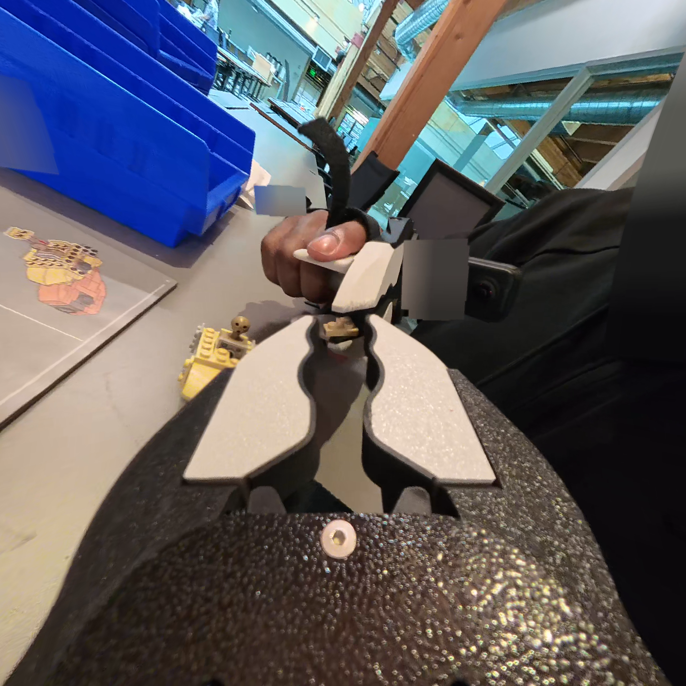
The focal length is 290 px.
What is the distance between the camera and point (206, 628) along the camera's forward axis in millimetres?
40

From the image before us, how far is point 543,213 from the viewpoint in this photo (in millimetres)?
342

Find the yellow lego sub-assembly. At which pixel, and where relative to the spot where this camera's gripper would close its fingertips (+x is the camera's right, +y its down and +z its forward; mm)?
(211, 352), offset (-67, 16, 6)

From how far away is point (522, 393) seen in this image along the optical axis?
0.814 feet

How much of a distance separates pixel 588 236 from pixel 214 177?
45.8cm

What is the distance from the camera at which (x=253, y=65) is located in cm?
474.8

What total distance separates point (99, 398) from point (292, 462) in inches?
5.62

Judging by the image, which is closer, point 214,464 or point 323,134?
point 214,464

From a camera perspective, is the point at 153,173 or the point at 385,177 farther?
the point at 385,177

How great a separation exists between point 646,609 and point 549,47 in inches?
162.51

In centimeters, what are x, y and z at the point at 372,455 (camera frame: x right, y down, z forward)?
(0.7, 2.8, 7.1)

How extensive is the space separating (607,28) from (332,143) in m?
3.576

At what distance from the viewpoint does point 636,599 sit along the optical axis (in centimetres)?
15.7

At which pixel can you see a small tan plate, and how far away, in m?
(339, 328), 0.135 m

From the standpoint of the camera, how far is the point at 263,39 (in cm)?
476.4

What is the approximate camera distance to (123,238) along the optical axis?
24.8 centimetres

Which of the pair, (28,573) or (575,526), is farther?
(28,573)

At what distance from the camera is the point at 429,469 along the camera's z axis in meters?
0.064

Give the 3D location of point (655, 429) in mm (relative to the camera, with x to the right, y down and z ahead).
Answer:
(196, 54, 181)

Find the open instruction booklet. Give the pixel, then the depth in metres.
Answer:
(74, 297), 0.180 metres
